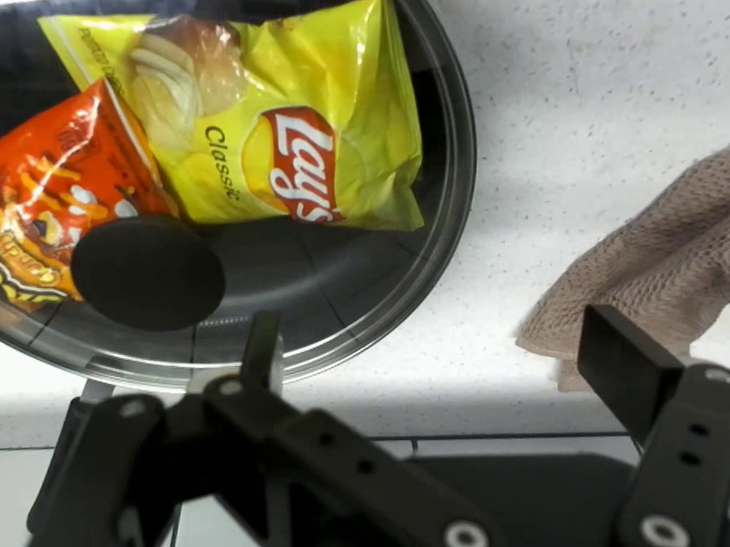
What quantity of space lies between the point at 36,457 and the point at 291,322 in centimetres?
30.0

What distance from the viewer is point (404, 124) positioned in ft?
0.796

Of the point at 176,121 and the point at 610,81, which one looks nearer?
the point at 176,121

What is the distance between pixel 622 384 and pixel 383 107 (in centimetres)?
14.2

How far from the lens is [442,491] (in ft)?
0.253

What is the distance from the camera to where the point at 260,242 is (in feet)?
1.115

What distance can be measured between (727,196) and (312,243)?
0.794ft

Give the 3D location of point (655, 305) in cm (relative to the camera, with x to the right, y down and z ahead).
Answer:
(17.2, 1.9, 34.2)

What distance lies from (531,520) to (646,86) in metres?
0.289

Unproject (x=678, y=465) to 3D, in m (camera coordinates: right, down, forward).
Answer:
(0.045, 0.028, 0.084)

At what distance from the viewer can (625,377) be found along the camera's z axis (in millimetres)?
140

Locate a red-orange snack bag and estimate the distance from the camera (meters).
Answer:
(49, 189), 0.245 meters

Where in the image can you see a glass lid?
[274,263]

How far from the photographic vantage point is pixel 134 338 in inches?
13.25

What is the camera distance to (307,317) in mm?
348

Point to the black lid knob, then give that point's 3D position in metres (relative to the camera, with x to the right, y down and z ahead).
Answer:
(147,274), at (-0.083, 0.000, 0.207)

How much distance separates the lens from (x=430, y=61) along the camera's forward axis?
0.733 feet

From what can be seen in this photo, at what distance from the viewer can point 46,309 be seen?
1.008ft

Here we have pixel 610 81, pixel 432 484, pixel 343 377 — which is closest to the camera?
pixel 432 484
